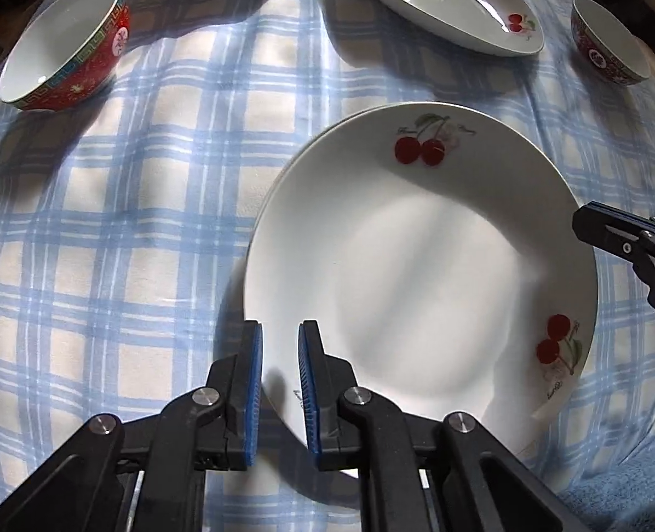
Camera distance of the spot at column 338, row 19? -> Roughly 200 mm.
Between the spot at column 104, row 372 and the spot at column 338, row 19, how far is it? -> Roughly 279 mm.
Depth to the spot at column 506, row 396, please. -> Roughly 156 mm.
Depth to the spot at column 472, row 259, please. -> Roughly 166 mm.
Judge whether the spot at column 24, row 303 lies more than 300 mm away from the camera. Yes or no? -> No.
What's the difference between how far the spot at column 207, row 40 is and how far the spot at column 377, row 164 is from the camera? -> Roughly 24 mm.
